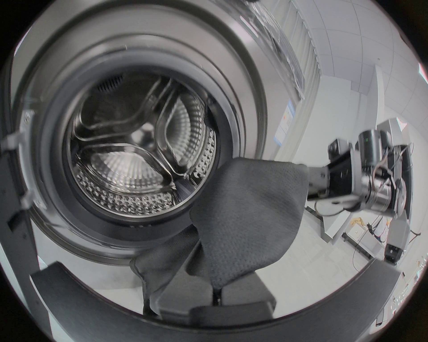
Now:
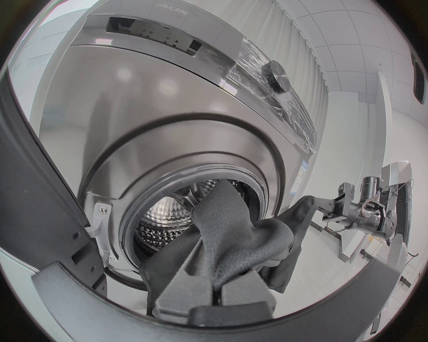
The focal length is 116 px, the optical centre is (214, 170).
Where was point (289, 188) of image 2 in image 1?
[272, 132]
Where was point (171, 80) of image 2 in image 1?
out of view
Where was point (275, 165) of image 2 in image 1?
[251, 83]
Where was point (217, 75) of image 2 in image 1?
out of view
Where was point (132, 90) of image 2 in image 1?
out of view
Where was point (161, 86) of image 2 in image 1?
out of view
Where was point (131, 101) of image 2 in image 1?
out of view
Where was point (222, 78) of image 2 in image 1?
out of view
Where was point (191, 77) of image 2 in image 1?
out of view
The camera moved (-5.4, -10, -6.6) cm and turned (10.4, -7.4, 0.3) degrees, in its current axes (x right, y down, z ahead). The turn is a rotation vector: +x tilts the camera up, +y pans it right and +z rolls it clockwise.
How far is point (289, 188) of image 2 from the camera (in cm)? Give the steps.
Same point in image 1: (272, 132)
Lens distortion: too large to triangulate
Depth ~ 29.5 cm
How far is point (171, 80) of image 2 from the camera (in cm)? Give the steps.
Same point in image 1: out of view, so can't triangulate
Depth ~ 9.8 cm
